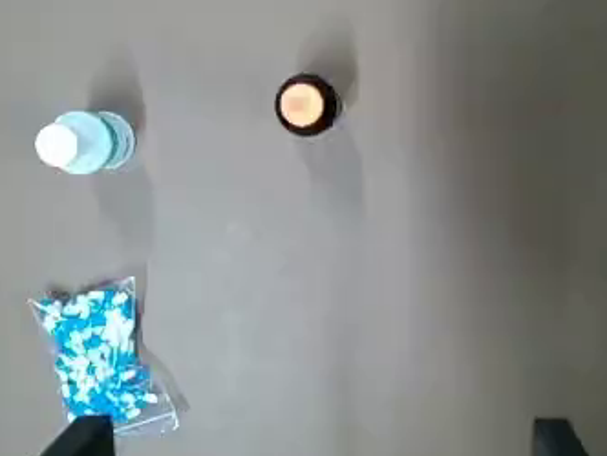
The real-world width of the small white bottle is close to 43 millimetres.
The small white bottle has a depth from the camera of 495 millimetres.
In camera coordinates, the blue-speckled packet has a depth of 584 millimetres.
